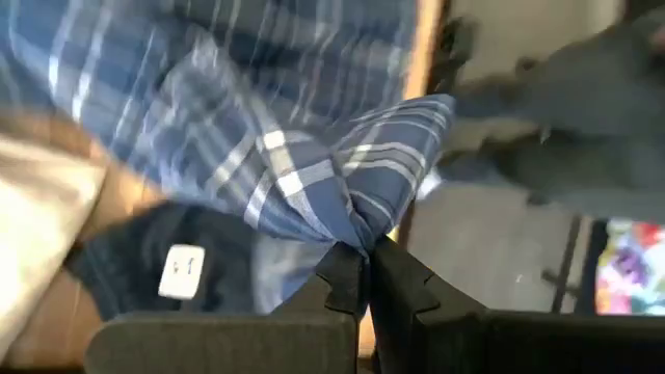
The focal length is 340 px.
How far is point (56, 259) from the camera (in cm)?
31.4
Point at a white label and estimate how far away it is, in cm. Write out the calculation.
Position in the image: (183, 266)
Opposite edges: (176, 299), (187, 246)
Apparent size = sqrt((187 - 176)^2 + (299 - 246)^2) = 54 px
True size ≈ 5.6 cm
Depth = focal length * true size / apparent size = 340 * 5.6 / 54 = 35.3 cm
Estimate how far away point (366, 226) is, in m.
0.095
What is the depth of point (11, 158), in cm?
28.8
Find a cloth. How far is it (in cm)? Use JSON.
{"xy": [116, 263], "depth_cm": 33.0}
